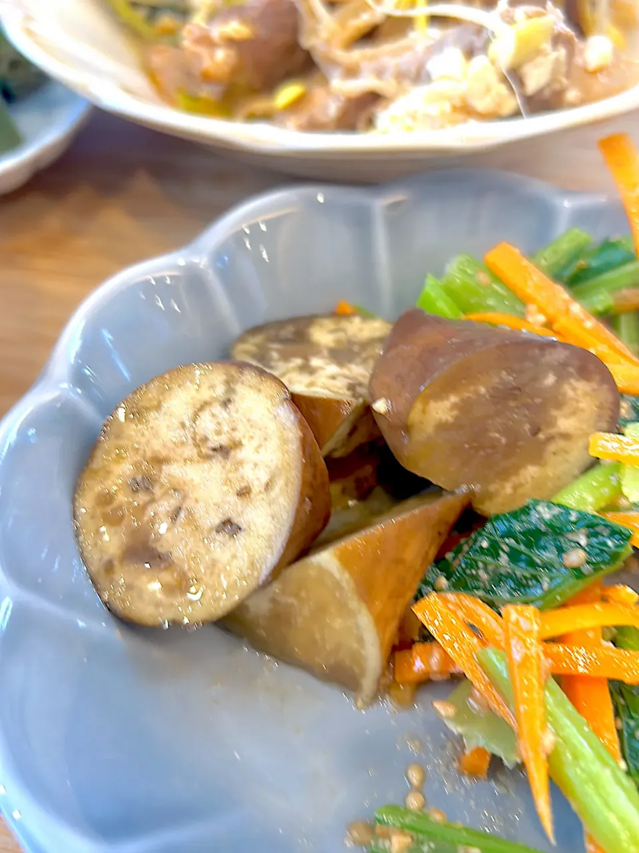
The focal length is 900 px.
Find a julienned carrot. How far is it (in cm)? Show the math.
Position in the image: (529, 702)
Edge pixels: (519, 605), (553, 842)
Apparent size = sqrt((553 - 519)**2 + (842 - 605)**2) = 239 px
Real size ~ 3.4 cm
Depth = focal length * real size / apparent size = 900 * 3.4 / 239 = 12.8 cm
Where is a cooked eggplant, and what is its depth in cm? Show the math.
Position in the image: (200, 493)
Edge pixels: (110, 608), (281, 383)
Apparent size = sqrt((281 - 110)**2 + (608 - 383)**2) = 283 px
Real size ~ 4.4 cm
Depth = focal length * real size / apparent size = 900 * 4.4 / 283 = 14.0 cm
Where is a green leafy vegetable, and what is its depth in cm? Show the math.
Position in the image: (532, 557)
Edge pixels: (423, 581), (629, 536)
Apparent size = sqrt((629 - 423)**2 + (581 - 536)**2) = 211 px
Real size ~ 3.3 cm
Depth = focal length * real size / apparent size = 900 * 3.3 / 211 = 14.1 cm
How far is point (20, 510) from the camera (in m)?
0.138
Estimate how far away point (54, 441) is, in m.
0.146
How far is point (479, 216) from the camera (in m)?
0.189
